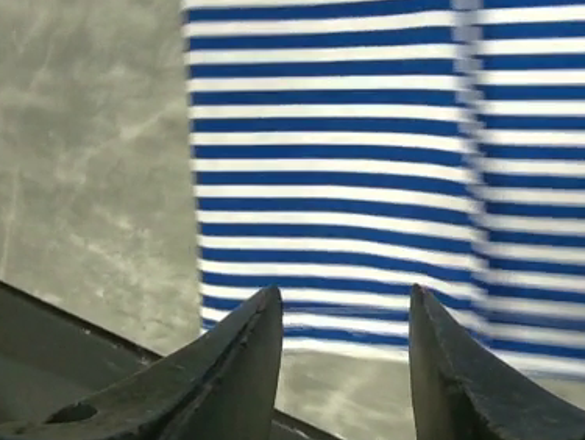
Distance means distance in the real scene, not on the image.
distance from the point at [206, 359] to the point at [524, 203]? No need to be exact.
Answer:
~14 centimetres
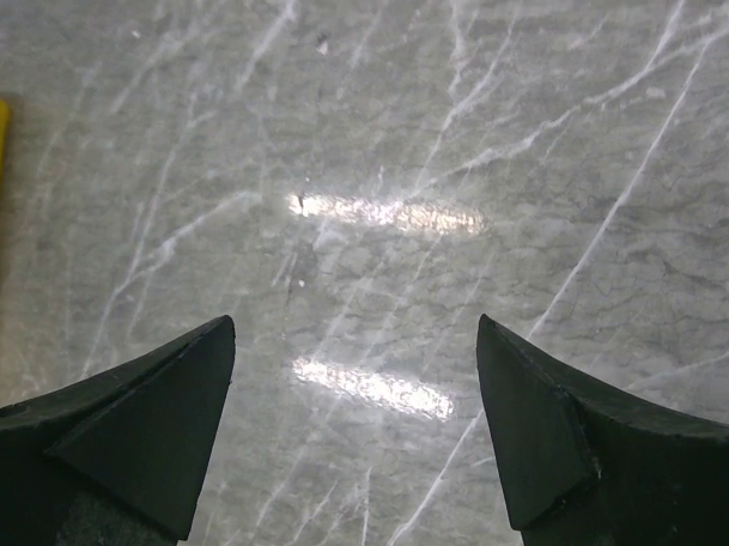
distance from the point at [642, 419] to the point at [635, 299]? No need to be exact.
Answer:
~20 centimetres
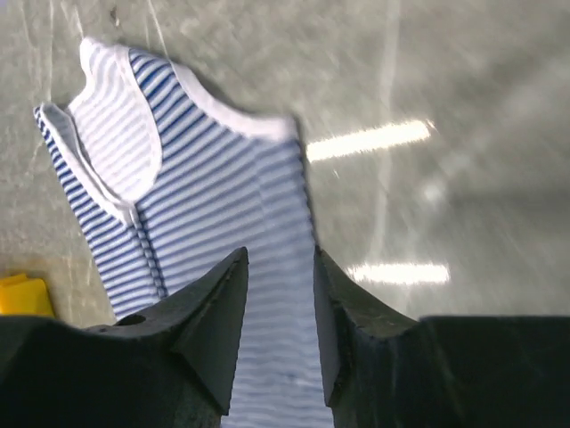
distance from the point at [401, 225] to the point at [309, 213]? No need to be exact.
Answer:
~6 centimetres
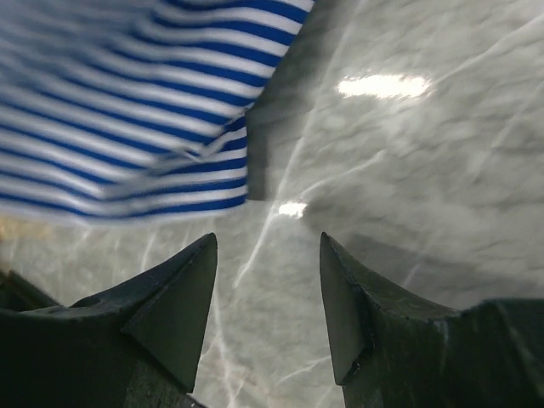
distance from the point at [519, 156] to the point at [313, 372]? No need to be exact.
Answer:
~14 centimetres
